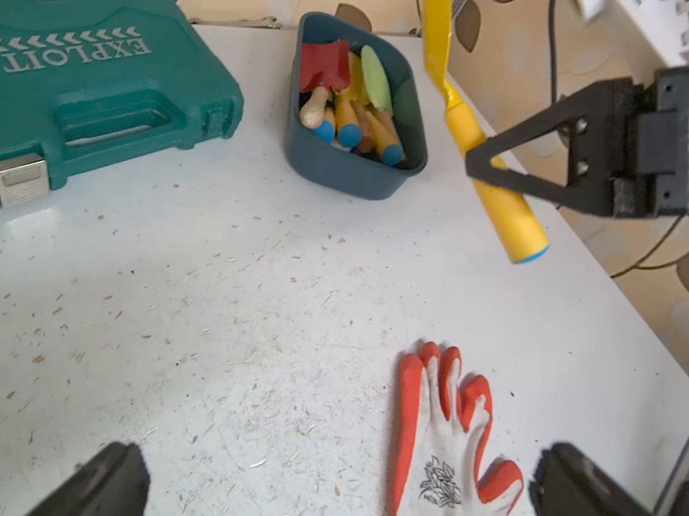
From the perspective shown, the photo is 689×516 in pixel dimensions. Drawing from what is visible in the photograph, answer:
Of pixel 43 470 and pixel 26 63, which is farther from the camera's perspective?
pixel 26 63

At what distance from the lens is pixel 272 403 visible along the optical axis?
336 millimetres

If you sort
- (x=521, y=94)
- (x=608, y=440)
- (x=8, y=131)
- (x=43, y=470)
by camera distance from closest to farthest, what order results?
(x=43, y=470) < (x=8, y=131) < (x=608, y=440) < (x=521, y=94)

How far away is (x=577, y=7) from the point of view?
0.772ft

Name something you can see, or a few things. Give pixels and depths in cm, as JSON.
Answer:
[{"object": "storage box", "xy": [347, 175], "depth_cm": 45.1}]

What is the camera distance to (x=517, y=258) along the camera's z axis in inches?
10.32

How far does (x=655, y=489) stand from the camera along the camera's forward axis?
1.540 feet

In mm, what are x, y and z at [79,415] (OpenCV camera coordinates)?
(-172, 95, 279)

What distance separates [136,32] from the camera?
385mm

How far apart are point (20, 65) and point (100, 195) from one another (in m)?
0.109

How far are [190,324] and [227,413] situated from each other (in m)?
0.070

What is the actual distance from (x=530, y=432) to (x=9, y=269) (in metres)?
0.471

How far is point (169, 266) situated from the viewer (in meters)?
0.352

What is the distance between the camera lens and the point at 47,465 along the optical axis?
0.855 feet

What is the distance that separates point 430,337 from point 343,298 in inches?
3.91

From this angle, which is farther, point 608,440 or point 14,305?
point 608,440

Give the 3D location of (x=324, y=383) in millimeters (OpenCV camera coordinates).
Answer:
(-17, 98, 363)

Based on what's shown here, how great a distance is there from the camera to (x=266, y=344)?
35.7 centimetres
